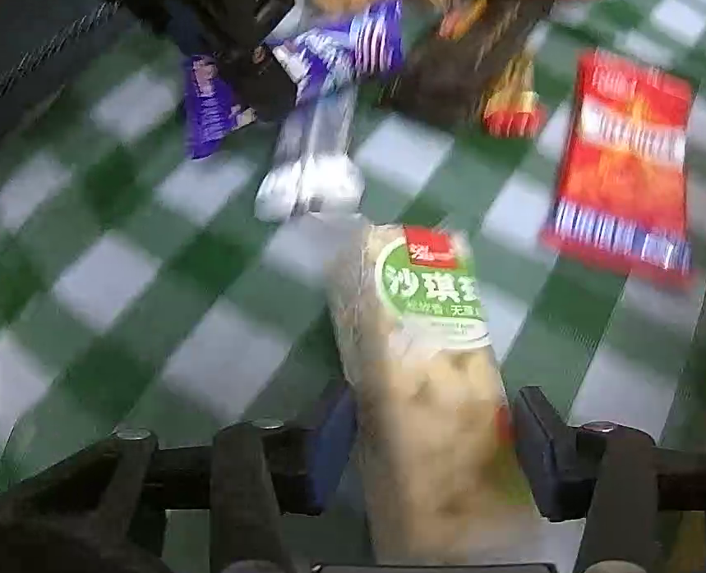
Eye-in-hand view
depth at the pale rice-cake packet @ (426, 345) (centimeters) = 14
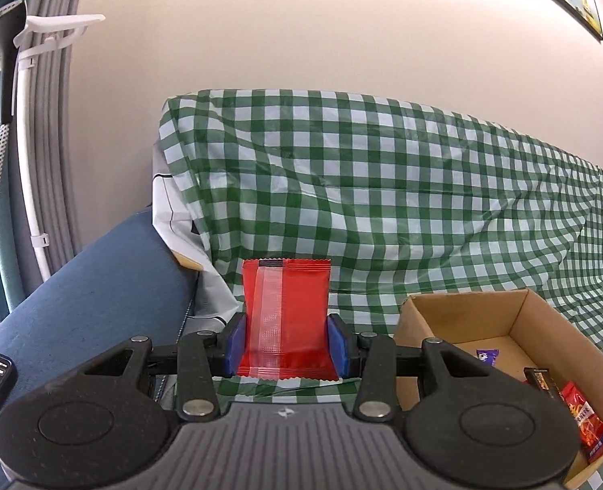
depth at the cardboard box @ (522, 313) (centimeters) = 44
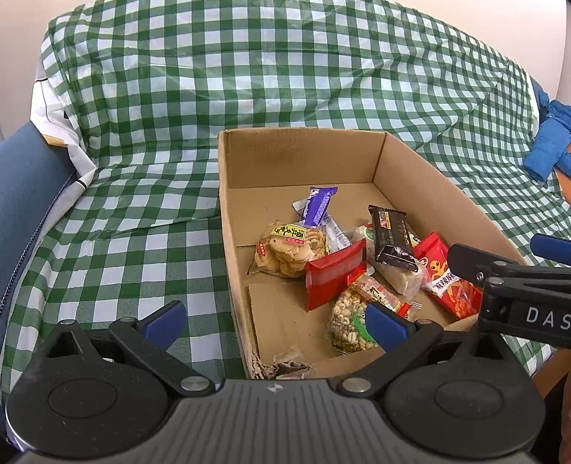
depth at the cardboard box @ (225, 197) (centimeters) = 24
